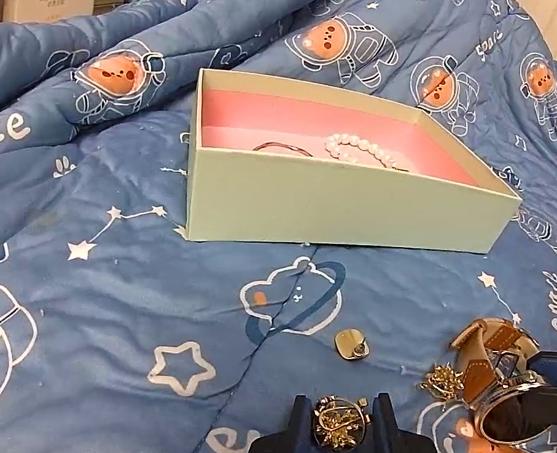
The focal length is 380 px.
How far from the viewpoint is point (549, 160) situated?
45.2 cm

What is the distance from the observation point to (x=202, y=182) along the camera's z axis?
0.539 feet

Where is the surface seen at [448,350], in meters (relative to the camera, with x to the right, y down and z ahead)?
(0.077, 0.055, 0.153)

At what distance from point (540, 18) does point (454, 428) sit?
1.489m

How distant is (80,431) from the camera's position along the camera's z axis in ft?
0.294

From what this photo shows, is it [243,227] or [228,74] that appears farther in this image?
[228,74]

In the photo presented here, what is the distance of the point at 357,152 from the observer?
0.319 meters

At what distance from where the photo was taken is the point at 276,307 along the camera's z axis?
156 mm

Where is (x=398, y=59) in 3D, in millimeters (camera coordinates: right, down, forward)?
(119, -187, 367)

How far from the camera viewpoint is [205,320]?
0.141 metres

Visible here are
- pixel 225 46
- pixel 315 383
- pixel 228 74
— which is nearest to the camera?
pixel 315 383

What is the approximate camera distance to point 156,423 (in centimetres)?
10.1

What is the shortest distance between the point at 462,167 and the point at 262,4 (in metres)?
0.235

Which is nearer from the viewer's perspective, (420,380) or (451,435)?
(451,435)

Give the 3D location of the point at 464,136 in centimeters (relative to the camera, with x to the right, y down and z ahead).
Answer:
(21.4, -11.7, 40.4)

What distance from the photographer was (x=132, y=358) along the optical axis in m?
0.117

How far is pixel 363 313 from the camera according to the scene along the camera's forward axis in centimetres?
16.2

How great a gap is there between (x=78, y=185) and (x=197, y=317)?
0.114 metres

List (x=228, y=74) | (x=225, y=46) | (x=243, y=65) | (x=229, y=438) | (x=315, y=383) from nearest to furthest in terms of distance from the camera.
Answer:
(x=229, y=438) < (x=315, y=383) < (x=228, y=74) < (x=225, y=46) < (x=243, y=65)

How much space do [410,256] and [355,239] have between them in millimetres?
36

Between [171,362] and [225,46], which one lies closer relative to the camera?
[171,362]

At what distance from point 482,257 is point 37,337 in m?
0.254

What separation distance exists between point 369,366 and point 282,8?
1.108ft
